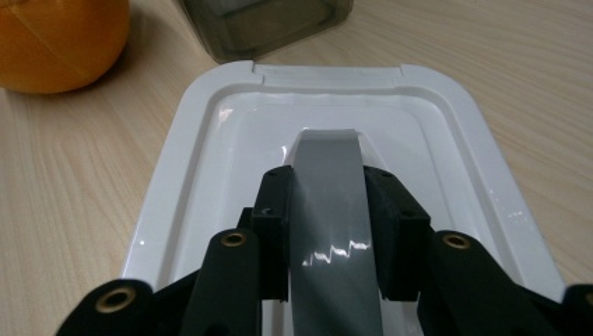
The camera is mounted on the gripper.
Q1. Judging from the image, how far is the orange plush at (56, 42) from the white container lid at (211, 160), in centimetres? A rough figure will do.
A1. roughly 12 cm

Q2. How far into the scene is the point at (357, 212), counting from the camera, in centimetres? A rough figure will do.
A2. roughly 9 cm

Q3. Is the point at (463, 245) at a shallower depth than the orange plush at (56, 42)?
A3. yes

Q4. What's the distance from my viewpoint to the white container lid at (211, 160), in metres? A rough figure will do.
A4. roughly 0.17 m

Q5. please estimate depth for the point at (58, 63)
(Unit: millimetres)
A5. roughly 192 mm

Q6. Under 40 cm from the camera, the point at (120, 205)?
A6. yes

